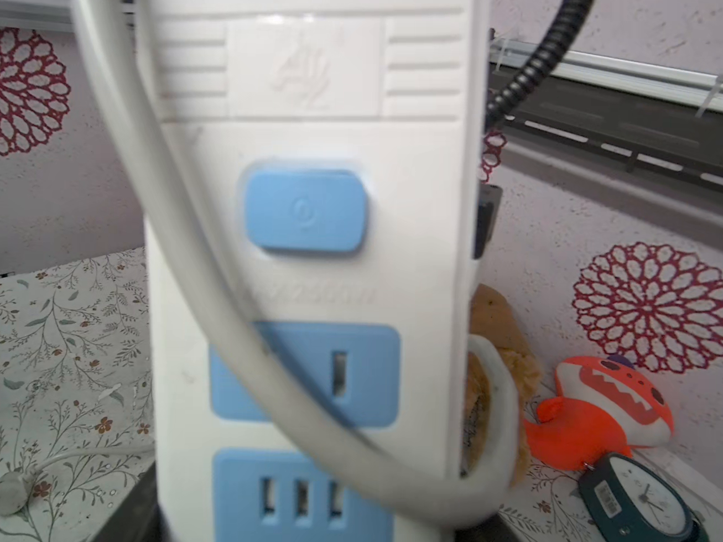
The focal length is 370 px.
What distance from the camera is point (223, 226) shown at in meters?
0.06

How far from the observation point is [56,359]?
1.491ft

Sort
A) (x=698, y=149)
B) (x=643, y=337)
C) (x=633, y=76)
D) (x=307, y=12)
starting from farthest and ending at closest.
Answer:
(x=643, y=337), (x=633, y=76), (x=698, y=149), (x=307, y=12)

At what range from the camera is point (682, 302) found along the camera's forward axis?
551mm

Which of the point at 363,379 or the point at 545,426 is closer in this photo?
the point at 363,379

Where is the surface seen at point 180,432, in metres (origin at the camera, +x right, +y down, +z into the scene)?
(-0.032, 0.026, 0.062)

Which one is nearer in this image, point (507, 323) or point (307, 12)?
point (307, 12)

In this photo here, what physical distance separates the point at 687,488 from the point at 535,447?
0.21m

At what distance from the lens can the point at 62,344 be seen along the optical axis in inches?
18.69

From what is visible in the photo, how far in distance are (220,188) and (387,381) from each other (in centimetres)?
4.1

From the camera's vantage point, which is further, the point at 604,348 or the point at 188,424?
the point at 604,348

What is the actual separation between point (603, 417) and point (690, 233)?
23.9cm

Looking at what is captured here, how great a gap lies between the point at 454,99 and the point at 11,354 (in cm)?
63.7

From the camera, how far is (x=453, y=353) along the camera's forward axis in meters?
0.07

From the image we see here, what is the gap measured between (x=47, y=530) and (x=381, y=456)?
44.6 centimetres

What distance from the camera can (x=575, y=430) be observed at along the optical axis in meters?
0.52

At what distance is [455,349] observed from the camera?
0.07 metres

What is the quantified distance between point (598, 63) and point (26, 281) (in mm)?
894

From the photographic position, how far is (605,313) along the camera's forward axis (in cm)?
61.5

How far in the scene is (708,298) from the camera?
0.53m

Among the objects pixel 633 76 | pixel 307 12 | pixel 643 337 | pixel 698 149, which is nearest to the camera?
pixel 307 12

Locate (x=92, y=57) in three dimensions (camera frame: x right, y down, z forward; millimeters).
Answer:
(-39, -29, 47)

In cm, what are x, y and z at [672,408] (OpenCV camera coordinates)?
(42.1, 17.5, 59.1)
